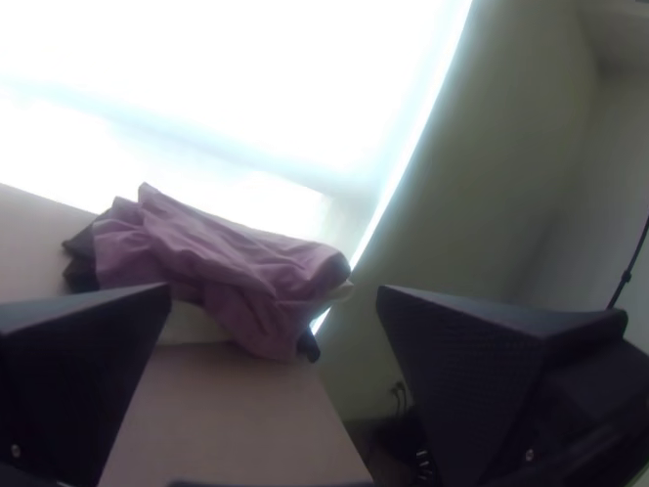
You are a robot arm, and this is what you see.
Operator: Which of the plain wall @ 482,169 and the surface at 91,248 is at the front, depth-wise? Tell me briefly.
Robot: It looks like the surface at 91,248 is nearer.
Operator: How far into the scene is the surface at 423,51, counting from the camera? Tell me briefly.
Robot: The camera is 70.2cm from the surface at 423,51.
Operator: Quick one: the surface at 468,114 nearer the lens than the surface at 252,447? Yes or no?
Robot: No
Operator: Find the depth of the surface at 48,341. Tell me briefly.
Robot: 4.4cm from the camera.
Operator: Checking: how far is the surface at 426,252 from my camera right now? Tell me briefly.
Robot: 100.6cm.
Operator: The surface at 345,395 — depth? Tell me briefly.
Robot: 121.9cm.
